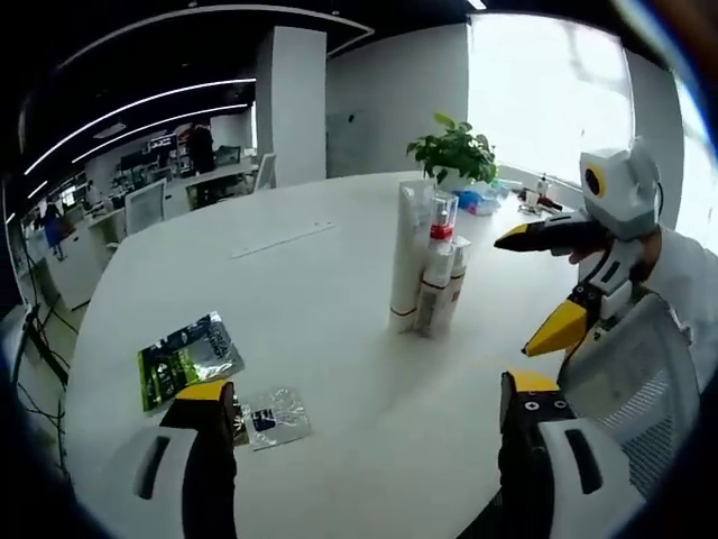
> Let me check the distance from the white table seen at 314,293 to the tall white tube seen at 407,255. Tell me briefly.
~18.5 cm
> The spot at 427,392 and the red collar seen at 443,230: which one is nearer to the camera? Tell me briefly.
The spot at 427,392 is the nearer one.
> I'd like the distance from the camera to the tall white tube seen at 407,255. Tell me briefly.
Depth: 24.0 cm.
> distance from camera to the green sachet seen at 189,358? Tell me briefly.
Depth: 23.2 cm.
> Is the potted plant seen at 453,151 farther from the camera than the spot at 264,83?
No
> what depth is the white table seen at 314,293 at
Tell me briefly.
The camera is 36.9 cm from the white table seen at 314,293.
